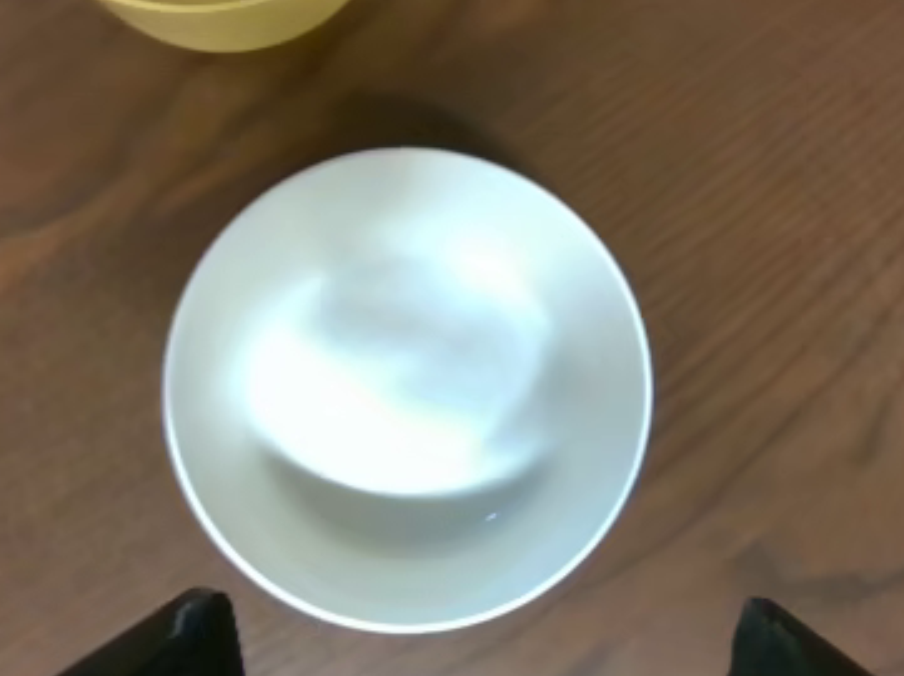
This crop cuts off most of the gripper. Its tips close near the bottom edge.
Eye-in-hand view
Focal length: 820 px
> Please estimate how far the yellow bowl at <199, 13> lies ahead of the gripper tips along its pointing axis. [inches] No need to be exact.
Looks like 6 inches.
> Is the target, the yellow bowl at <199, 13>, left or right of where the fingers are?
Easy: left.
